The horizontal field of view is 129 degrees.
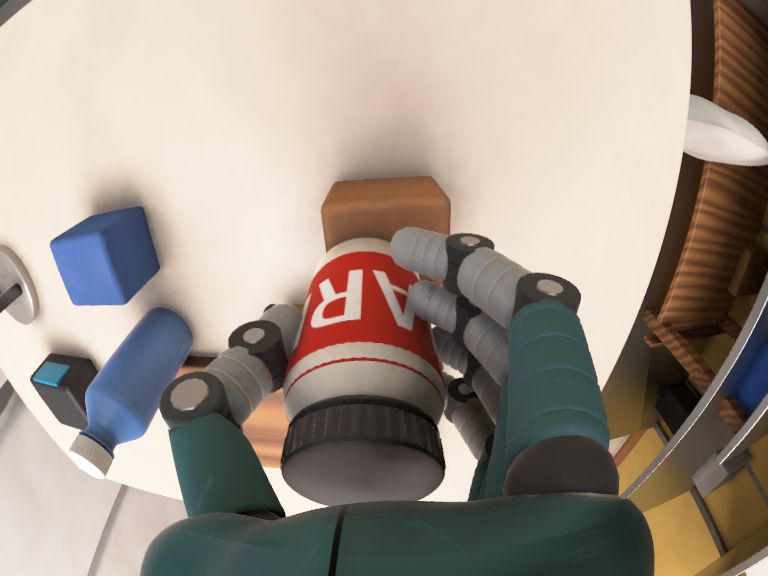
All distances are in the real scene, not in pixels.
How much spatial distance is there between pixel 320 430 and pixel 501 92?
22.1 cm

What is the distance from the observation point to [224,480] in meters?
0.07

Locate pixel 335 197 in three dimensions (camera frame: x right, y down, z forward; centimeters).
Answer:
(-2.7, -5.0, 18.2)

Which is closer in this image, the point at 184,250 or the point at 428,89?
the point at 428,89

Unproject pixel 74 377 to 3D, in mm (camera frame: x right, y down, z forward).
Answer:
(-359, 104, 273)

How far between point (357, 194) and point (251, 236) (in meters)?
0.10

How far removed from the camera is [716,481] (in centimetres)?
86.7

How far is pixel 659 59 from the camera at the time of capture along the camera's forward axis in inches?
6.54

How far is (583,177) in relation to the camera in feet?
0.73

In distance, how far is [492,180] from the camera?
22.5cm

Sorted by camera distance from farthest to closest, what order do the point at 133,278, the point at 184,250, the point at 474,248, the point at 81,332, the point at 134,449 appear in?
the point at 134,449
the point at 81,332
the point at 184,250
the point at 133,278
the point at 474,248

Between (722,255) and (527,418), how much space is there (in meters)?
1.59

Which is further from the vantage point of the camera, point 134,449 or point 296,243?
point 134,449

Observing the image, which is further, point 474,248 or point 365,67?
point 365,67

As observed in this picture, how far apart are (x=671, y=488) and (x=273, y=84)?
2.06 meters

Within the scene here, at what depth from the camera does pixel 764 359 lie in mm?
561

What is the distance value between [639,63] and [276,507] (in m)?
0.33

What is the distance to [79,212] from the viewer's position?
21.9cm

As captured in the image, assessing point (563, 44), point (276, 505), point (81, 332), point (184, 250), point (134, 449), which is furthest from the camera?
point (134, 449)

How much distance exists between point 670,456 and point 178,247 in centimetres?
147.4

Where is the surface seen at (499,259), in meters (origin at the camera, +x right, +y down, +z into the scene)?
(0.033, -0.008, 0.094)

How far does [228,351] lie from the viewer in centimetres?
11.0

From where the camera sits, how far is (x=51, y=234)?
8.90 inches
